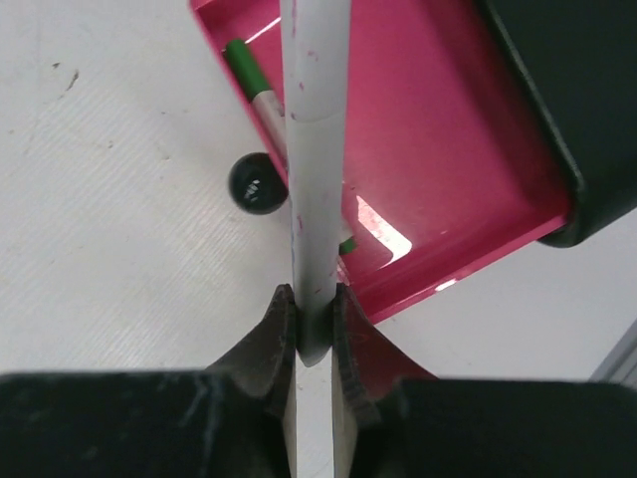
Compare the depth of pixel x=324, y=116 and pixel x=630, y=131; which is closer to the camera? -> pixel x=324, y=116
Could you estimate how far pixel x=454, y=356 is from the camera in millimetres? -> 366
Pixel x=464, y=302 is how far from the camera in millimetres? -> 367
Guess how far pixel x=178, y=145 is from the lens. Report lengths in millimetres. -> 336
the depth at pixel x=124, y=343 in millimetres? -> 333
